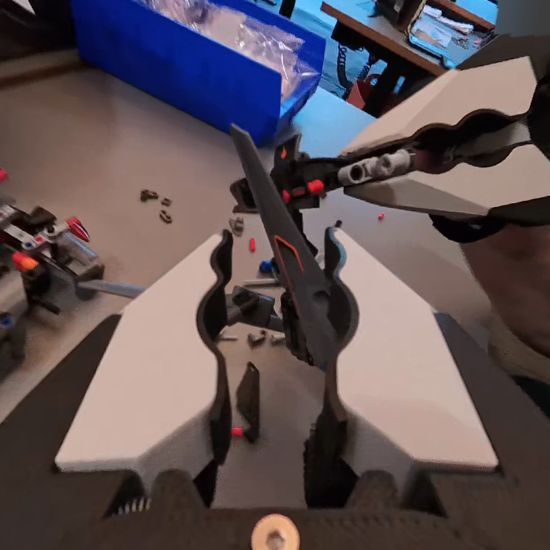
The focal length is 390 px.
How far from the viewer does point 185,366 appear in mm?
79

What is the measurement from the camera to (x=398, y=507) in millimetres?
63

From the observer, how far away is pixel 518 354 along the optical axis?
1.446 ft

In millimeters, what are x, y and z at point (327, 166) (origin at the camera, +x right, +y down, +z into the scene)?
(21, -42, 151)

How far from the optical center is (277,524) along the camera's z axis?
0.169 ft

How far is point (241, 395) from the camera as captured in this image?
10.87 inches

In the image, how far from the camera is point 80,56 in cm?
50.9

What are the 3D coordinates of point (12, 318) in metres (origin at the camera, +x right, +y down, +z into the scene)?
(-0.149, 0.025, 0.222)

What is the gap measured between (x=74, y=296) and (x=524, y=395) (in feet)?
0.952

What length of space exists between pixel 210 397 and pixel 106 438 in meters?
0.018

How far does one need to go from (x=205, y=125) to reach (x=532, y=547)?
0.523 meters

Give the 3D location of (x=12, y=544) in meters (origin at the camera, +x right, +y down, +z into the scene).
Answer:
(-0.035, 0.036, 0.053)

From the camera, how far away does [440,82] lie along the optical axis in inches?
6.47

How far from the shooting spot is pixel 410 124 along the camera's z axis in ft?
0.509

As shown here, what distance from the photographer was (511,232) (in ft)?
0.978
